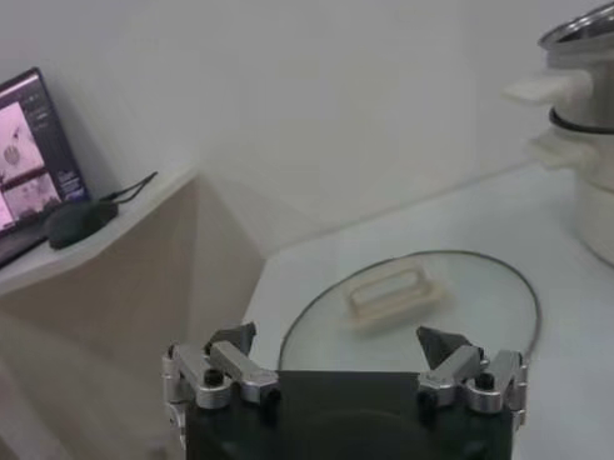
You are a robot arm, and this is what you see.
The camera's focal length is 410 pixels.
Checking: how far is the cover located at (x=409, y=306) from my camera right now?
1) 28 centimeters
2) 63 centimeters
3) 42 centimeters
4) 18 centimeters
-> 3
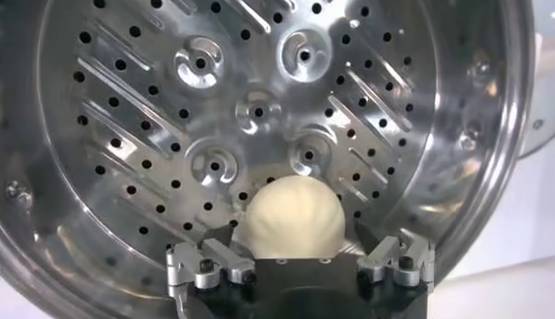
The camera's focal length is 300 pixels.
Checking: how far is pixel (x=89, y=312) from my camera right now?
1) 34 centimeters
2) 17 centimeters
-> 2
